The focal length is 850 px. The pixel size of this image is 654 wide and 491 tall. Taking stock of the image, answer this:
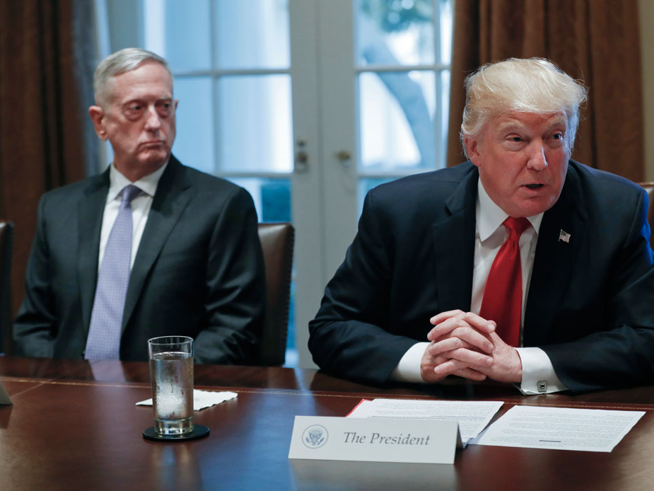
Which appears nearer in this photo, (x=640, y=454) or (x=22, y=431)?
(x=640, y=454)

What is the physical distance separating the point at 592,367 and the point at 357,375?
43cm

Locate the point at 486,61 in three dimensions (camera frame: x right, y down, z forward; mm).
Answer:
(590, -680, 3140)

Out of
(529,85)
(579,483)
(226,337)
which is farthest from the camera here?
(226,337)

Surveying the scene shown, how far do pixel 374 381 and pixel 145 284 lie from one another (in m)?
0.91

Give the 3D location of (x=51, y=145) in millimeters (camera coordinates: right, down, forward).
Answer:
(-1175, -426, 3660)

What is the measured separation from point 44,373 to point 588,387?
3.56ft

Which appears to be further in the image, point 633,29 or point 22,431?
point 633,29

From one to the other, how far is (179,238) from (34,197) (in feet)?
5.25

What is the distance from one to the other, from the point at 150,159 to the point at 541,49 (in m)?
1.48

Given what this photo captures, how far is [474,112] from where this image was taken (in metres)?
1.83

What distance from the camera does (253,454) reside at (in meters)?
1.22

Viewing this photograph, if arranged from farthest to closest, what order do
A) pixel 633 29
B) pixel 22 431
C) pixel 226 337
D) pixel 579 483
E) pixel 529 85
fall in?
pixel 633 29 → pixel 226 337 → pixel 529 85 → pixel 22 431 → pixel 579 483

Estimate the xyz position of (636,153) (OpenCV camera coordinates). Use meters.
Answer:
(1.10, -0.33, 3.02)

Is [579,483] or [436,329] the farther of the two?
[436,329]

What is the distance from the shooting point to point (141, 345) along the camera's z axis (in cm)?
227

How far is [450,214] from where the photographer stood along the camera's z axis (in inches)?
74.9

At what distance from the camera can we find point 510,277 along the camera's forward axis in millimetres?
1800

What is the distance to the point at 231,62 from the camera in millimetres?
3768

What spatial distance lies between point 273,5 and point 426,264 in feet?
7.11

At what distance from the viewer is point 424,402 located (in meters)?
1.46

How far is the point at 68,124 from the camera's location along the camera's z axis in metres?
3.62

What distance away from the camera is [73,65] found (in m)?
3.61
